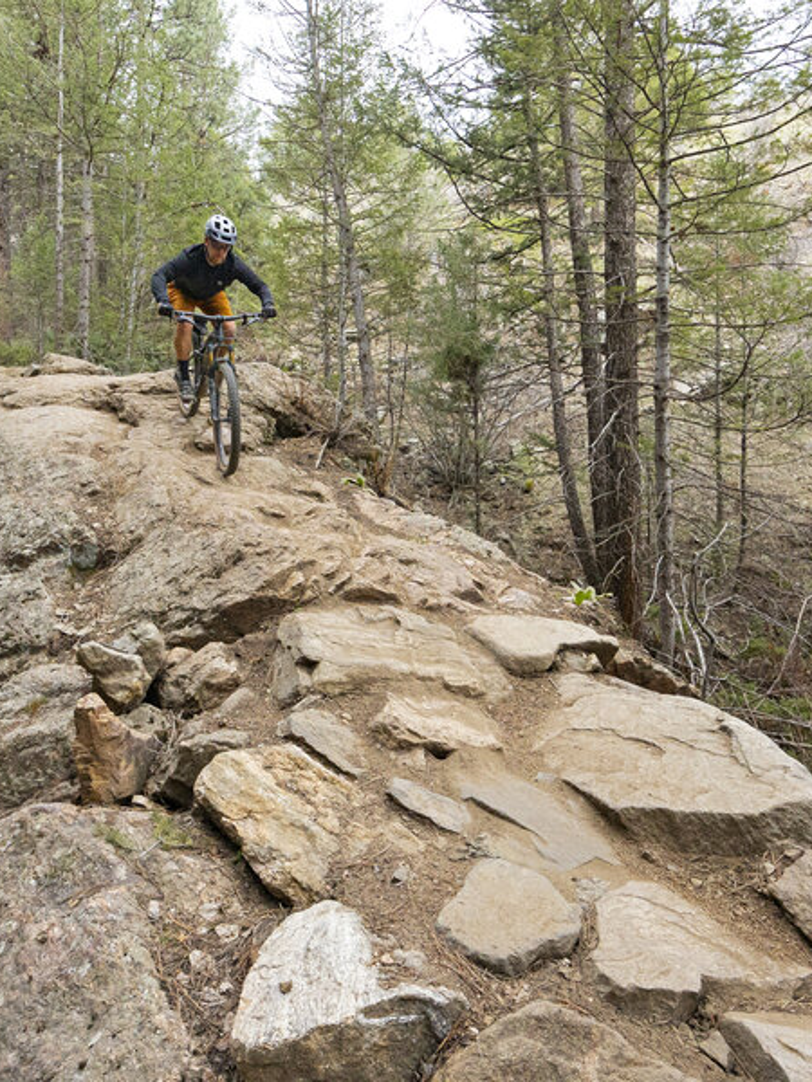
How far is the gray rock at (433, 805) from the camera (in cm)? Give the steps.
Edges: (386, 784), (469, 825)
True size ≈ 39.9 cm
Apparent size = √((469 − 386)² + (825 − 784)²) = 93 px
Focal length ≈ 680 px
Depth = focal length × true size ÷ apparent size = 680 × 39.9 ÷ 93 = 291.7 cm
